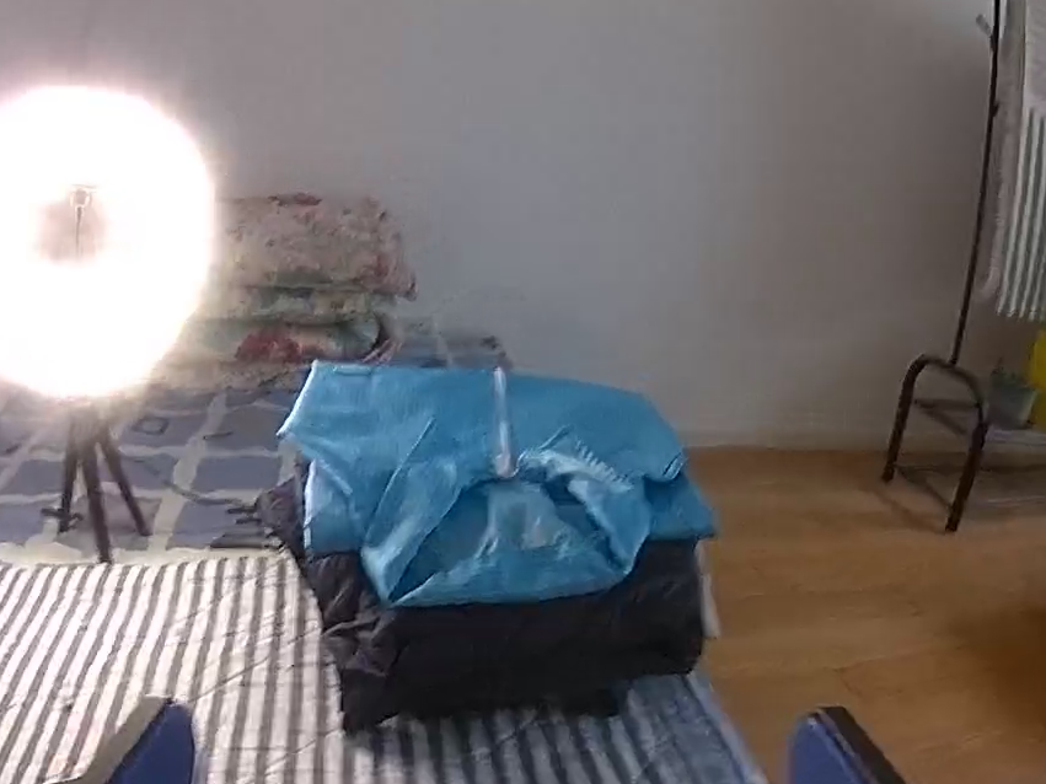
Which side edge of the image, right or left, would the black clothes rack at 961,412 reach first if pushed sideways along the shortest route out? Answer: Right
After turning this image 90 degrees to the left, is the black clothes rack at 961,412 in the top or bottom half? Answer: Top
